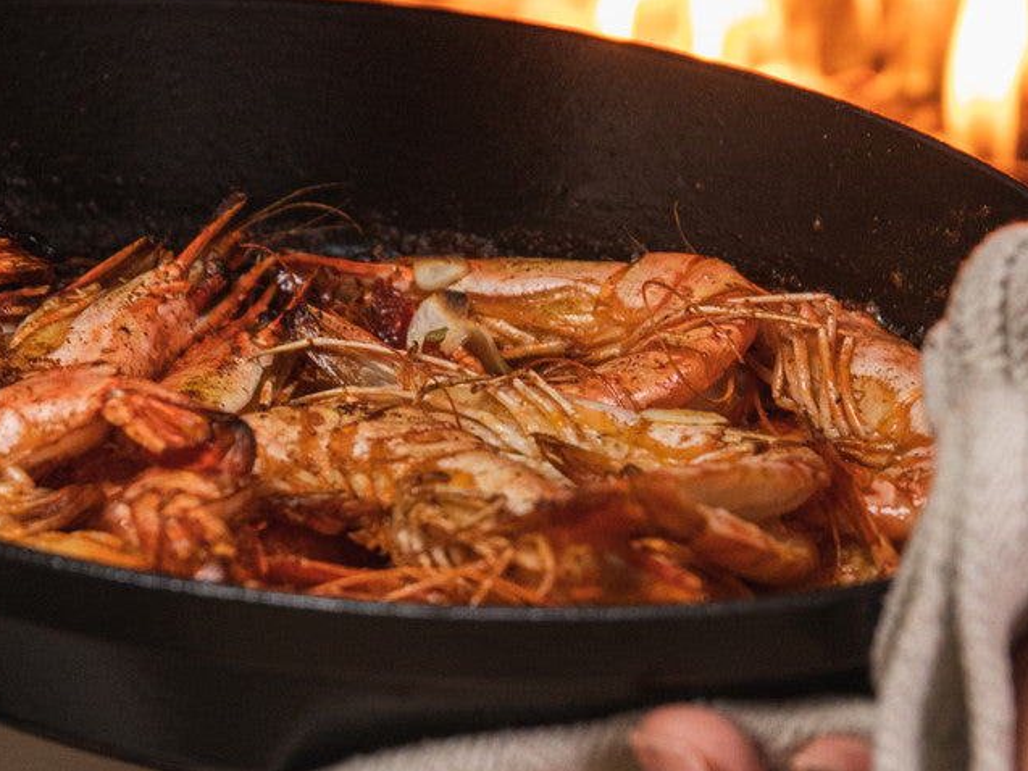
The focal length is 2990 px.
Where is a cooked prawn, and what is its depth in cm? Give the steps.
Location: (559, 316)
Endpoints: (284, 260), (754, 334)
Size in the image = sqrt((754 - 284)^2 + (334 - 260)^2) = 476 px
True size: about 8.8 cm
Distance = focal length * true size / size in the image = 2990 * 8.8 / 476 = 55.3 cm
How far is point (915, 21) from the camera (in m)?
0.71
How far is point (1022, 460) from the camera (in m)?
0.40
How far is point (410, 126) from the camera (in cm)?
60.5
